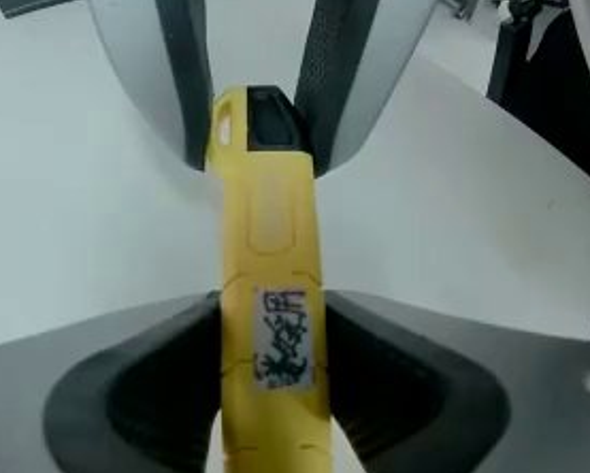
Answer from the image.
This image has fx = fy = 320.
Distance of the knife at pixel (277, 327) from the lens, in cm? Just the number.
Answer:
8.8
